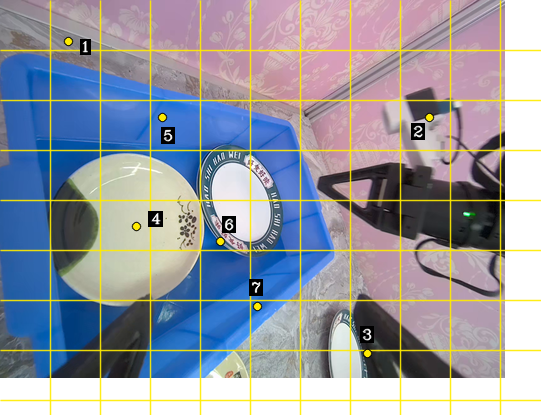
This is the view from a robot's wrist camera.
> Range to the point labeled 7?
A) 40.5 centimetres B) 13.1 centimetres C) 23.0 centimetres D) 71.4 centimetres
C
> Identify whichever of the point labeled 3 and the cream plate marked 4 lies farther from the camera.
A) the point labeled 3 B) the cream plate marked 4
B
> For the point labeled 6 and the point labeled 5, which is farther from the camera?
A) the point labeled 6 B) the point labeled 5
A
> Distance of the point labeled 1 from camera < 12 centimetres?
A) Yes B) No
B
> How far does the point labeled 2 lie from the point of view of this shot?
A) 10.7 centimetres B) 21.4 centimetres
B
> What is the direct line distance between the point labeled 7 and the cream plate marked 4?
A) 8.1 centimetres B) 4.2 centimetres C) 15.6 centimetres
C
